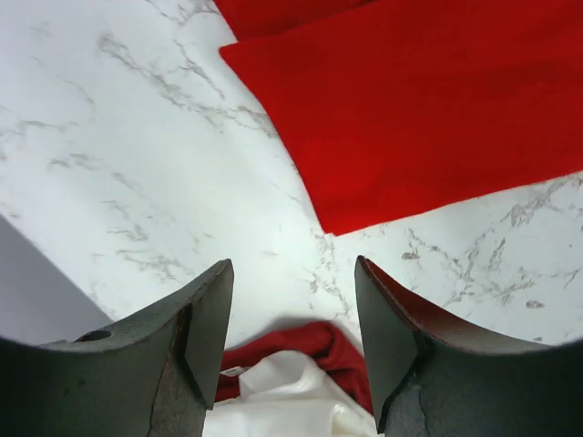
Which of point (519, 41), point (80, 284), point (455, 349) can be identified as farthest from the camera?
point (80, 284)

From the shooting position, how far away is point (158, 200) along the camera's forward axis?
24.6cm

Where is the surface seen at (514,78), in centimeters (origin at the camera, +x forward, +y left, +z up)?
(15.8, -9.7, 6.3)

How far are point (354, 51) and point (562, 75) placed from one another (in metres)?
0.090

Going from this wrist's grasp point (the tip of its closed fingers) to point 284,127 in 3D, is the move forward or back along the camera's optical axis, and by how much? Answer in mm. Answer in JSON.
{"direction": "forward", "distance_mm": 44}

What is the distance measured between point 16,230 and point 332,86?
29.7 cm

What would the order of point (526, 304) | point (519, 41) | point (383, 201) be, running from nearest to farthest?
point (519, 41) < point (383, 201) < point (526, 304)

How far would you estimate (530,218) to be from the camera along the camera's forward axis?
0.194 m

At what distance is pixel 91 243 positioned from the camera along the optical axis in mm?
289

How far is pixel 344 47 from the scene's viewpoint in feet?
0.543

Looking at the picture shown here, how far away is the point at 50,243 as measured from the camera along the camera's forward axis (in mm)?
300

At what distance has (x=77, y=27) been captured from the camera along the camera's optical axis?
0.623ft

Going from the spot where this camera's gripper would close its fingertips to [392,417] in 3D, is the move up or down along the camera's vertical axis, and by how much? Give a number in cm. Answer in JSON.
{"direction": "down", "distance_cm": 3.2}

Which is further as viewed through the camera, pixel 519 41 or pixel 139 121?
pixel 139 121

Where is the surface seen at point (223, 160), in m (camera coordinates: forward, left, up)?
(0.217, 0.044, 0.036)

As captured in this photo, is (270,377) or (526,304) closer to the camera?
(526,304)

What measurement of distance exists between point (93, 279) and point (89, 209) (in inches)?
3.19

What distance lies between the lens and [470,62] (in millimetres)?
158

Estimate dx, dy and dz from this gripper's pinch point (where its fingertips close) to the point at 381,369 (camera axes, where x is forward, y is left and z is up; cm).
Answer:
(-4.7, -2.6, -2.4)

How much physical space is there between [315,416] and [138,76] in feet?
0.818

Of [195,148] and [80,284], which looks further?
[80,284]

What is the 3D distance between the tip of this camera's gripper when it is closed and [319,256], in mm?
95

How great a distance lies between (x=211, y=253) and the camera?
0.866ft

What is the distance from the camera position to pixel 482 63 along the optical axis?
0.515 ft

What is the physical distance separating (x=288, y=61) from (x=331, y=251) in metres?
0.121

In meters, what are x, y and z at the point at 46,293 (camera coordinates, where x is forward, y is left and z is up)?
(0.349, 0.247, -0.073)

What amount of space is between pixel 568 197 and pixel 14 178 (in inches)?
14.33
